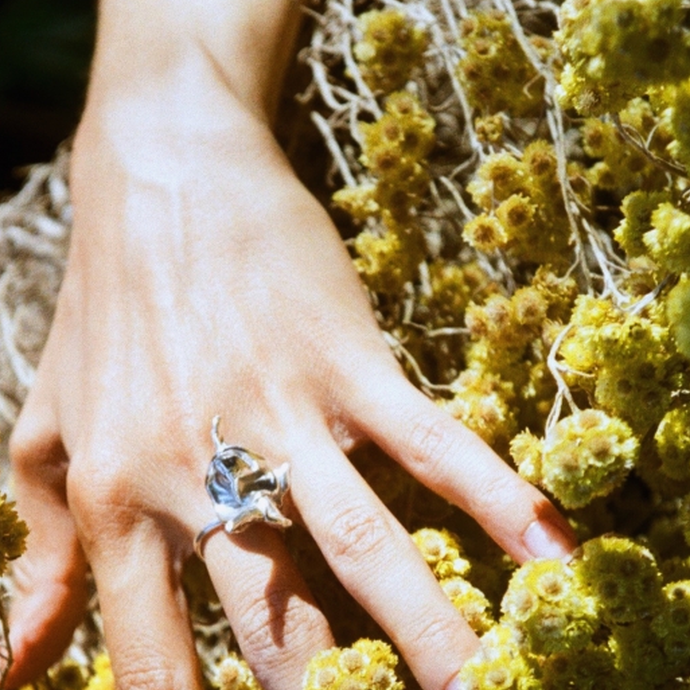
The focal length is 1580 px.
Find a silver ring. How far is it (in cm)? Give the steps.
Location: (241, 490)
Edges: (217, 418), (245, 527)
Size in pixels = √((245 − 217)² + (527 − 418)²) = 113 px
Real size ≈ 2.6 cm
Depth = focal length × real size / size in pixels = 1580 × 2.6 / 113 = 36.4 cm
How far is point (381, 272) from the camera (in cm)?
39.2
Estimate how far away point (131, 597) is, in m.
0.384
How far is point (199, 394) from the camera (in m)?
0.389
